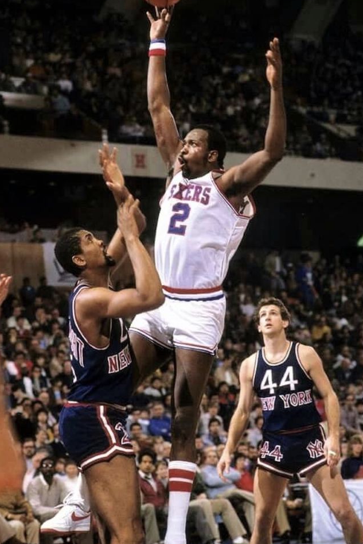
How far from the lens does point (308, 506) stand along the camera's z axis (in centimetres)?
1339

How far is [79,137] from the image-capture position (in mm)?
20670

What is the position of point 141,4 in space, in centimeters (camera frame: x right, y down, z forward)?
(-119, -793, 2846)

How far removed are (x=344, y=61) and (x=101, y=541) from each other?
27.2m

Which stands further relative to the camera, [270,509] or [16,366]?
[16,366]

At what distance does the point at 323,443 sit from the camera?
22.8 feet

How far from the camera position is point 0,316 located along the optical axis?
653 inches

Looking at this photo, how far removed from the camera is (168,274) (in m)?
5.91

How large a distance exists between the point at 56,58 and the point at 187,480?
18367mm

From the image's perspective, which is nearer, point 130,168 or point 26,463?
point 26,463

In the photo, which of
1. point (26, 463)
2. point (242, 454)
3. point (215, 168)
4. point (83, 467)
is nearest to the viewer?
point (83, 467)

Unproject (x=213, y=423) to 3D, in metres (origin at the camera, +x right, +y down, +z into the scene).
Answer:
(0.46, 2.18, 13.81)

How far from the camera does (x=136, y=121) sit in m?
22.3

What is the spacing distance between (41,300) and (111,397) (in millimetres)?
11799

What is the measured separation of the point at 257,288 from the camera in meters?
21.3

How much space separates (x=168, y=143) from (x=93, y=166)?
1495 cm

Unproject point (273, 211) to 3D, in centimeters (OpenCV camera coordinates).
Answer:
(263, -173, 2750)

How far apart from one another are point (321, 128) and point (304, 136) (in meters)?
0.88

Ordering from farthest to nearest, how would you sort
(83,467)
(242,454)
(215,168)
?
1. (242,454)
2. (215,168)
3. (83,467)

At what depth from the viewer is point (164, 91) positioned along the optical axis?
6.21 metres

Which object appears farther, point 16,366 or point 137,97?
point 137,97

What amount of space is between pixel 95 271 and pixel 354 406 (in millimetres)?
12029

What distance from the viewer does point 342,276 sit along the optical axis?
23700 mm
